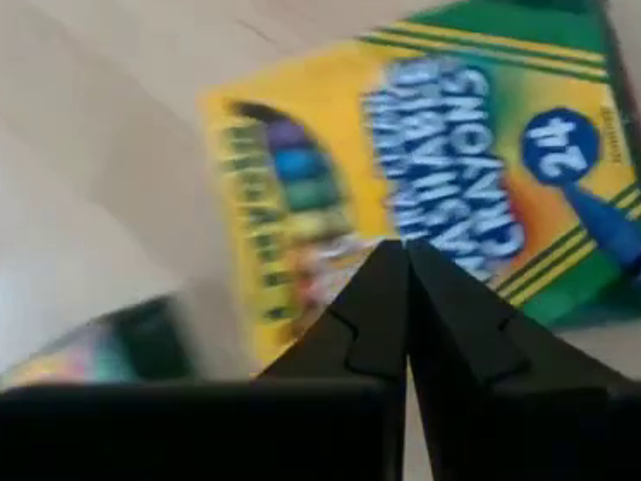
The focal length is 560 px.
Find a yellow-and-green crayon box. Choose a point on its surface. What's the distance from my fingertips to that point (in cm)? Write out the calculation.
Where the fingertips would meet: at (410, 264), depth ~ 10.9 cm
Yellow-and-green crayon box: at (440, 133), depth ~ 12.3 cm
Ahead = object depth - fingertip depth = 12.3 - 10.9 = 1.4 cm
Right of the fingertips ~ 0.8 cm
Down from the fingertips ~ -2.6 cm
Total distance = sqrt(ahead**2 + right**2 + down**2) = sqrt(1.4**2 + 0.8**2 + (-2.6)**2) = 3.1 cm
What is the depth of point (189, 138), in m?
0.183
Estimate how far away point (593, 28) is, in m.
0.113
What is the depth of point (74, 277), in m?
0.207
